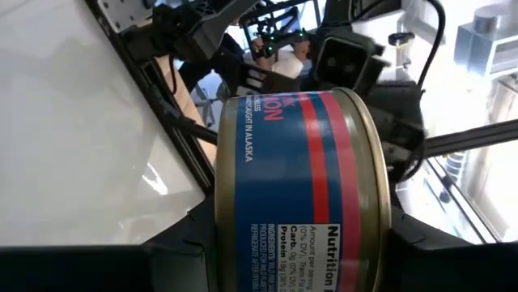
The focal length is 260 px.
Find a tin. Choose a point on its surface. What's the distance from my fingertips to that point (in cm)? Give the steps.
Where the fingertips would meet: at (285, 194), depth ≈ 11.0 cm
Tin: at (303, 195), depth ≈ 6.7 cm
Ahead = object depth − fingertip depth = 6.7 − 11.0 = -4.3 cm
Right of the fingertips ≈ 0.1 cm
Down from the fingertips ≈ -0.7 cm
Straight-line distance = √(ahead² + right² + down²) = √((-4.3)² + 0.1² + (-0.7)²) = 4.4 cm
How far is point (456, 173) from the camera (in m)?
3.23
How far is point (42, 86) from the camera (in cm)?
30.1
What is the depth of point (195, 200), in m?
0.60
